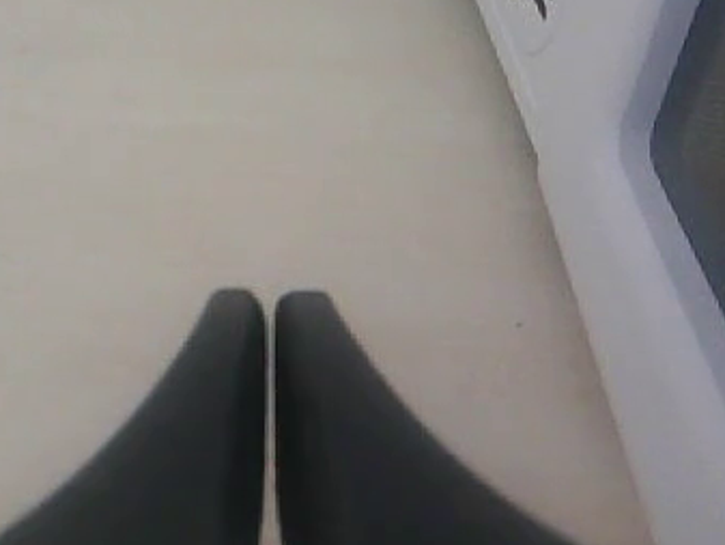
In this image, the spot at (x=594, y=474) is behind the spot at (x=403, y=509) by roughly 27.9 centimetres.
When the spot at (x=472, y=302) and the spot at (x=220, y=11) are compared by distance to the camera, the closer is the spot at (x=472, y=302).
Along the camera's viewing axis, the spot at (x=461, y=160) is 46.9 centimetres out.
The segment joining the spot at (x=403, y=509) and the spot at (x=220, y=11) has a length of 49.9 centimetres.
Seen from the camera, the spot at (x=467, y=263) lies at a depth of 41.8 centimetres.
Judging by eye, the spot at (x=560, y=410) is 37.0 centimetres from the camera.
